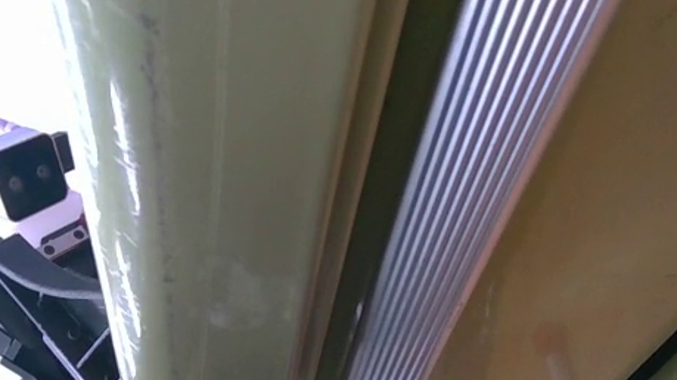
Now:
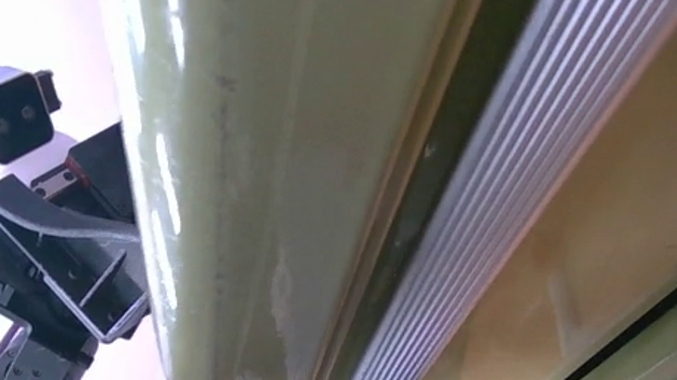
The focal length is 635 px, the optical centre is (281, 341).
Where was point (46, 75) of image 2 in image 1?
[62, 137]
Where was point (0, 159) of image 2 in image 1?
[12, 217]
